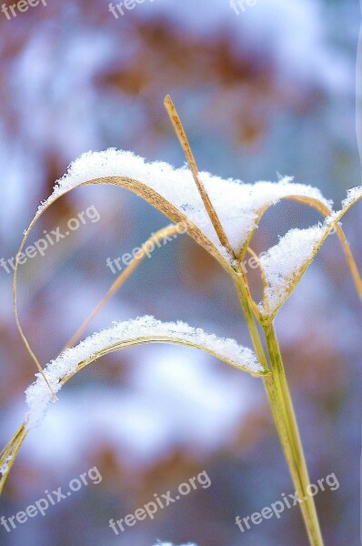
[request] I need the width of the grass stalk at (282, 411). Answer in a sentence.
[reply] Side to side, the width of the grass stalk at (282, 411) is about 5 mm.
